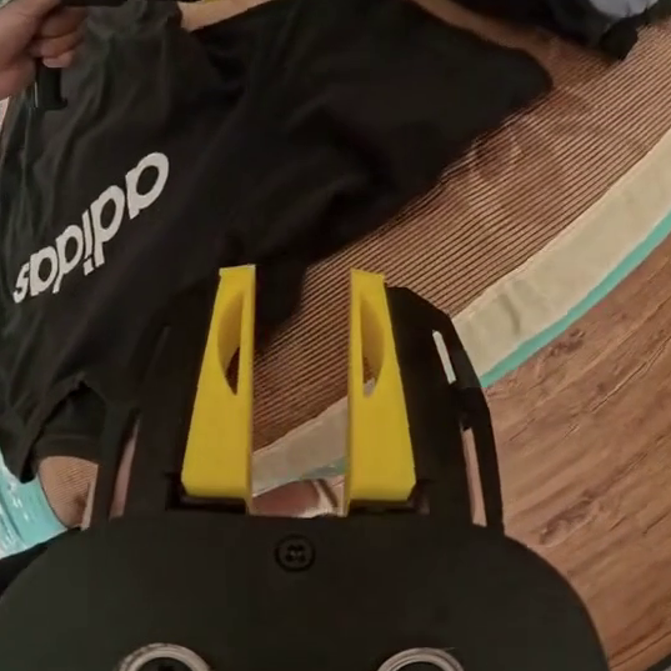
1. Give me the range from the camera to pixel (370, 248). I need it in centimetres. A rough figure will do. Spell it out.
Nineteen centimetres.
2. Along the viewing direction, how far away is pixel (400, 171)? I need it in centimetres. A rough figure will do. Spell it out.
Seventeen centimetres.
3. Say the depth of pixel (562, 223). I need it in centimetres. A rough figure will do. Spell it out.
Sixteen centimetres.
4. How far is pixel (551, 419) beyond pixel (340, 369) as seen from the camera? I need it in centimetres. A rough figure will do. Spell it out.
Forty-seven centimetres.
5. distance from camera to pixel (351, 66)? I need it in centimetres. A rough figure will do. Spell it out.
Eighteen centimetres.
6. Not the pixel distance, the real one: how far is pixel (562, 223) from pixel (551, 419)? I need it in centimetres. A rough figure will do. Spell it out.
Sixty-six centimetres.
